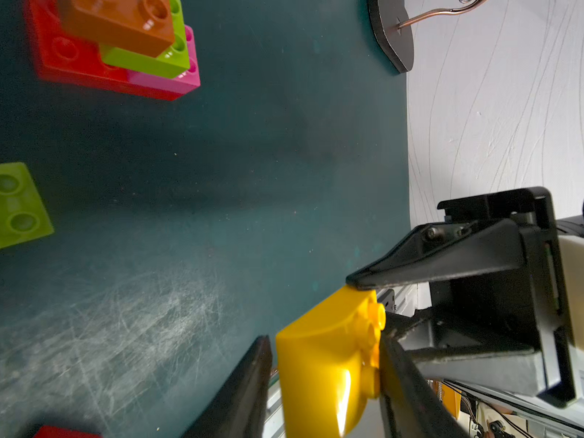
**Question:** is the pink brick at pixel 185,83 farther than 30 cm from the gripper fingertips, measured straight-line? Return JSON.
**Answer:** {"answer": false}

**Question:** I need the lime green brick at pixel 166,66 lined up with the gripper without moving the gripper. Should I move it left or right, as it appears in the image? Return JSON.
**Answer:** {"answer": "right"}

